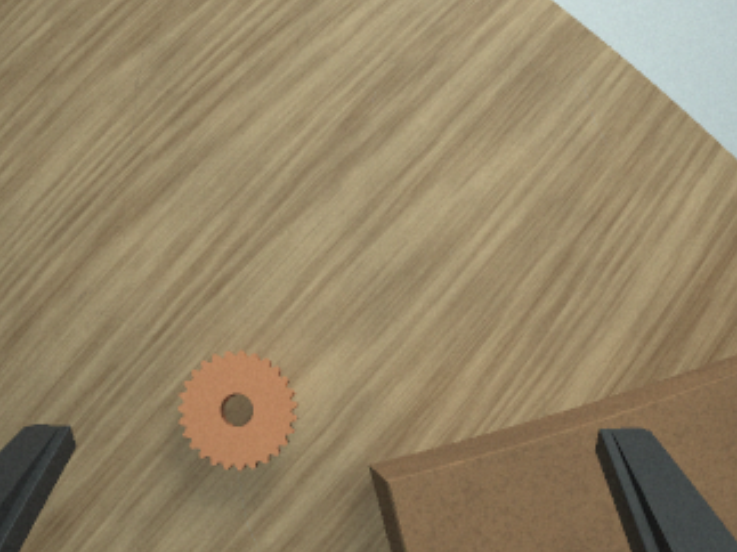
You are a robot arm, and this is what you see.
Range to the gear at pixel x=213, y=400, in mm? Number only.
286
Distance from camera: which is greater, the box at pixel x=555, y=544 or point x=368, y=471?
point x=368, y=471
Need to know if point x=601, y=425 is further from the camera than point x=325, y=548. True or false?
False
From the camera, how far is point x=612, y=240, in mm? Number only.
326
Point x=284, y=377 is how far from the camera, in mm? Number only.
290
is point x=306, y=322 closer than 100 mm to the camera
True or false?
False
